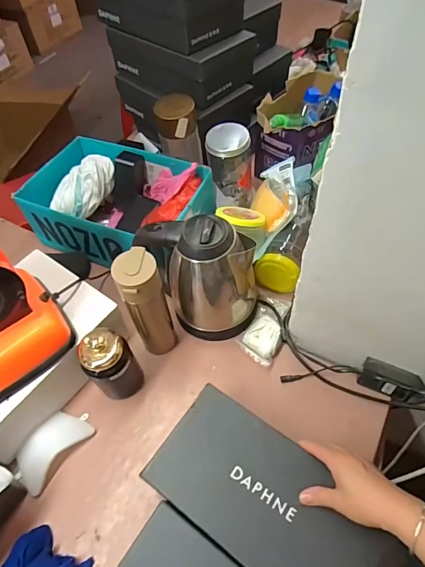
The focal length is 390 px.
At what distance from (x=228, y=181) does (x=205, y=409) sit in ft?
1.896

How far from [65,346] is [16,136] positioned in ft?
6.871

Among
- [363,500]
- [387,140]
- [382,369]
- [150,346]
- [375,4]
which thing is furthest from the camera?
[150,346]

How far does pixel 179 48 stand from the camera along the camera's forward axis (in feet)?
2.484

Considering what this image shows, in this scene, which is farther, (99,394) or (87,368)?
(99,394)

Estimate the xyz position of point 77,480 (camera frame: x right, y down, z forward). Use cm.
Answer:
(-21.4, 31.1, 61.0)

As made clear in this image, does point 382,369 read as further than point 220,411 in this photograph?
Yes

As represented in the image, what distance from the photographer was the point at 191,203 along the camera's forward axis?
754mm

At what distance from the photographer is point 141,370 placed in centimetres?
68.7

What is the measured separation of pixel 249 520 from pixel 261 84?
0.881 metres

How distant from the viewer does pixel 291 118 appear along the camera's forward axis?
0.859 meters

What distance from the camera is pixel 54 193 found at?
0.854 metres

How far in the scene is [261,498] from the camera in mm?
498

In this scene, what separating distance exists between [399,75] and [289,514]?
49.1 cm

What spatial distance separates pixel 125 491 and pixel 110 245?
1.442ft

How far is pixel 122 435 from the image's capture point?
64.3 centimetres

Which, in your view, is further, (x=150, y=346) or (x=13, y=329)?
(x=150, y=346)

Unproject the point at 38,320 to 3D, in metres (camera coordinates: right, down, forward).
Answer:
(-0.260, 0.055, 0.577)

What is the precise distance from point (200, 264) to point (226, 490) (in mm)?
324

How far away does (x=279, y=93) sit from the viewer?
0.936 metres

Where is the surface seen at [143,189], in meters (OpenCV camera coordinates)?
(-0.160, -0.217, 0.895)

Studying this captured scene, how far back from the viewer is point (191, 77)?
78.7 centimetres

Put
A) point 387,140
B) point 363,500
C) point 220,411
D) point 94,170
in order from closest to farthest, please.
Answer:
point 387,140 < point 363,500 < point 220,411 < point 94,170
